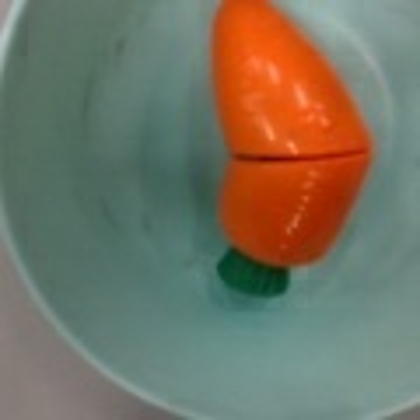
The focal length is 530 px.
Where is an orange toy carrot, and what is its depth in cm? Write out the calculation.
Position in the image: (299, 145)
Opposite edges: (231, 147), (367, 142)
Size in the image = √((367 − 231)² + (147 − 142)²) = 136 px
Real size ≈ 3.3 cm
Distance = focal length × real size ÷ size in the image = 530 × 3.3 ÷ 136 = 12.9 cm
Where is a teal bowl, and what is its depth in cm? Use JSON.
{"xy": [113, 155], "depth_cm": 14.5}
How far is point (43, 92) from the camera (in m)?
0.118
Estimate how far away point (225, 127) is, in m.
0.131
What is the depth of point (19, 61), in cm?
10.6
